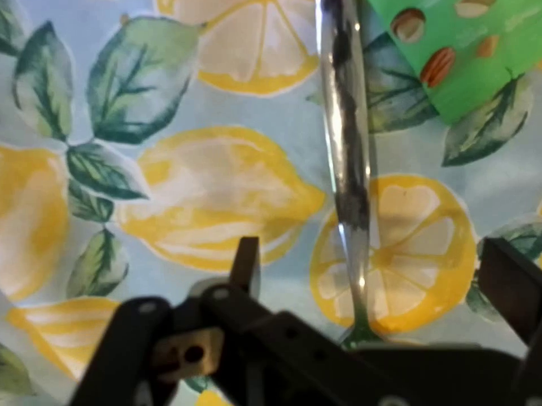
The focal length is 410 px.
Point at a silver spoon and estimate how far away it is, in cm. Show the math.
Location: (349, 123)
Edge pixels: (331, 172), (370, 169)
Span in pixels = √((370 − 331)² + (172 − 169)²) = 39 px
True span ≈ 1.6 cm
Depth = focal length × true span ÷ span in pixels = 410 × 1.6 ÷ 39 = 16.8 cm
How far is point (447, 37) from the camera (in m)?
0.14
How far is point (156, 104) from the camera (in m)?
0.16
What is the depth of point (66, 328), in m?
0.19
